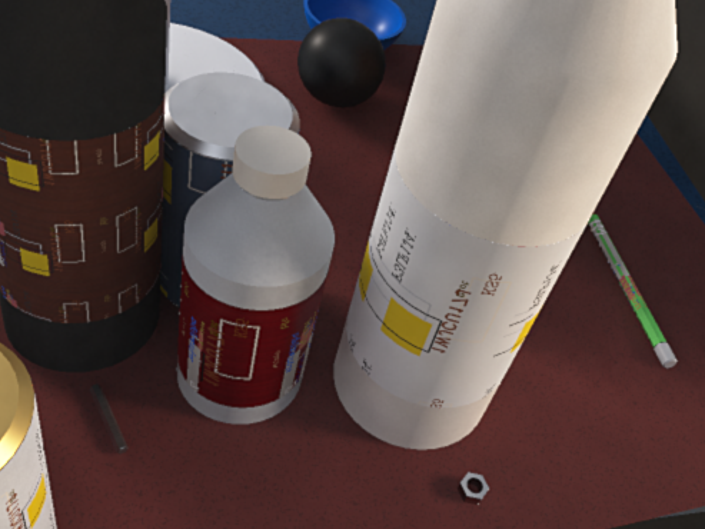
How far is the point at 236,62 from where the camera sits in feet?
1.936

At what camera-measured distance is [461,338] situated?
1.127ft

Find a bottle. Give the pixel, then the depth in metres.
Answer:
[252,280], 0.327 metres

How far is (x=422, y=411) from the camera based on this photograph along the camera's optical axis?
0.386m

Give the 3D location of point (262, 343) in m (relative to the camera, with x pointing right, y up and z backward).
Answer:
(-0.040, -0.035, -0.358)

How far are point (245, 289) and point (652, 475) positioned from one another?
253mm

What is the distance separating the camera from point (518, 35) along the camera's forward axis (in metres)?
0.244

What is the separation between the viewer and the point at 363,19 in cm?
67.4

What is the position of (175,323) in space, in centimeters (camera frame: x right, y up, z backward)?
(-9.5, -3.2, -44.0)

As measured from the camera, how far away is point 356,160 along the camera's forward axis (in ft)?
1.840

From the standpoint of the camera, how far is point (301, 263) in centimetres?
33.3

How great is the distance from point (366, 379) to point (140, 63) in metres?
0.183

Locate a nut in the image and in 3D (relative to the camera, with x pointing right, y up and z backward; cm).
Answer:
(468, 493), at (5.8, -11.4, -39.3)

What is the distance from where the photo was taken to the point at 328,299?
1.542ft

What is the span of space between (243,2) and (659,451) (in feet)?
1.599
